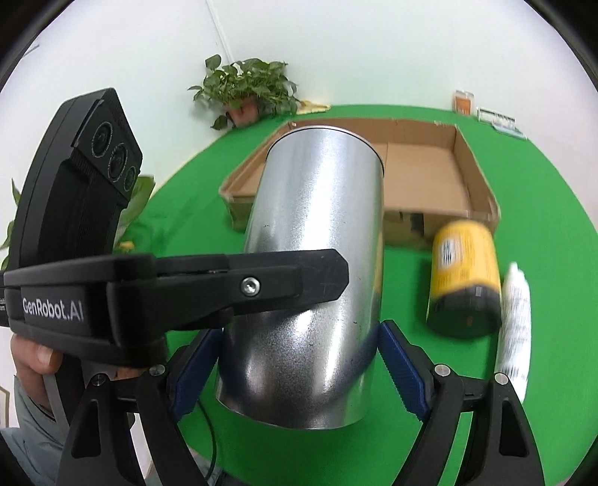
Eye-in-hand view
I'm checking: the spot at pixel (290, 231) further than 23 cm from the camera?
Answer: No
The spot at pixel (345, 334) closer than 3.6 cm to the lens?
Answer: No
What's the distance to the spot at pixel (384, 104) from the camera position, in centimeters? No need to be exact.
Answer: 79 cm
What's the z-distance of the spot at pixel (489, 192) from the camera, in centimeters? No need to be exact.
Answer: 23 cm
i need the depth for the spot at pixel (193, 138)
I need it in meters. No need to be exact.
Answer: 0.84 m
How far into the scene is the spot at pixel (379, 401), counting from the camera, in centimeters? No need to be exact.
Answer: 19 cm
